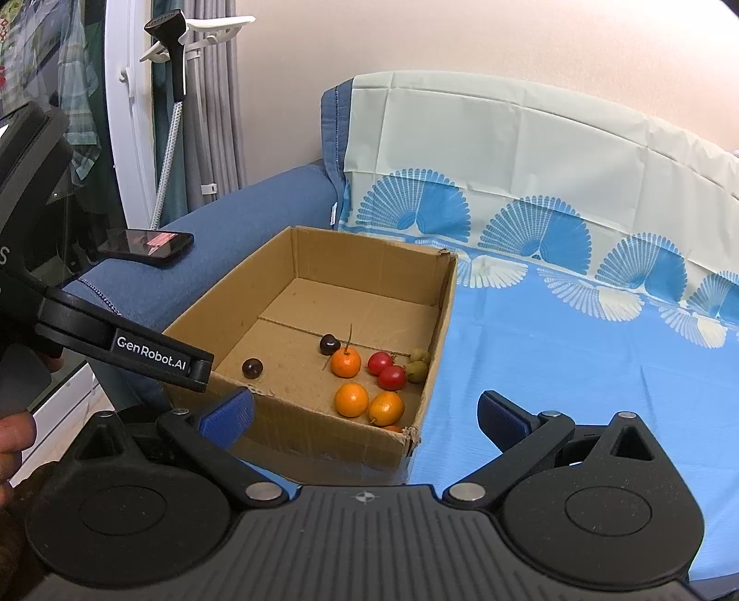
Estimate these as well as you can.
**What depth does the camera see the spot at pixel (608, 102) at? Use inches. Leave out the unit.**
21

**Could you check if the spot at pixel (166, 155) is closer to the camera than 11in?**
no

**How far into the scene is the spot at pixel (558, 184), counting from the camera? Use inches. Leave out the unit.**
25

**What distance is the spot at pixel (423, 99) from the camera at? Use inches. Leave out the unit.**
26

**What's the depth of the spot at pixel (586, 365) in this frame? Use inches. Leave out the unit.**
19

